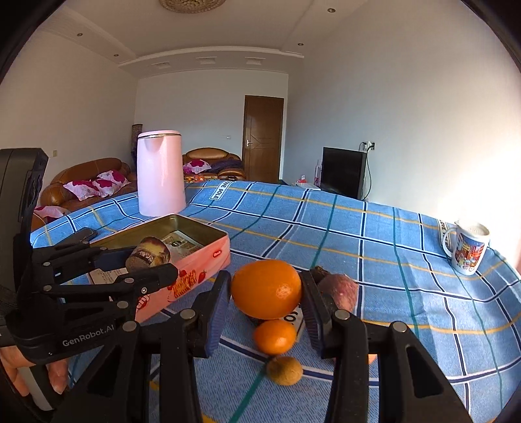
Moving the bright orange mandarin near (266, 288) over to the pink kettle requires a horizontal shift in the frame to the left.
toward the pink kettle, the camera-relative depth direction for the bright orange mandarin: farther
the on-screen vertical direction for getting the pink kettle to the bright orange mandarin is down
